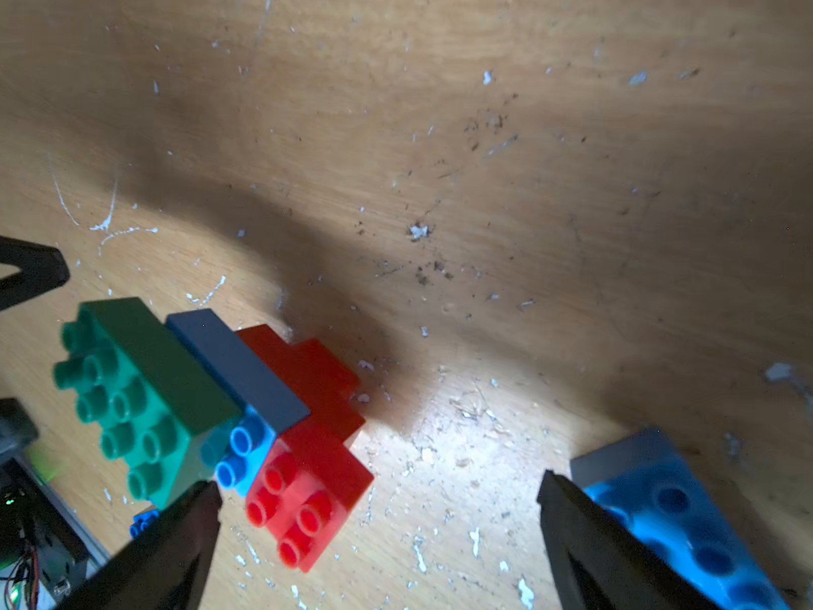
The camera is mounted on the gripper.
pre-approach gripper alignment for the loose light blue brick at pixel [668, 508] (centimeters): 8 right, 0 down
pre-approach gripper alignment for the green block at pixel [205, 402] (centimeters): 5 left, 2 up
the green block at pixel [205, 402] z-depth (centimeters): 10
